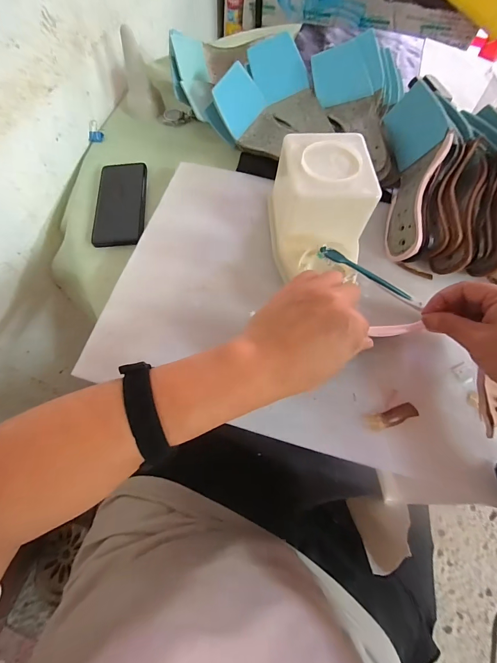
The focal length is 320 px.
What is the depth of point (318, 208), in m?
0.355
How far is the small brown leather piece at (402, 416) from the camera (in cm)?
33.8
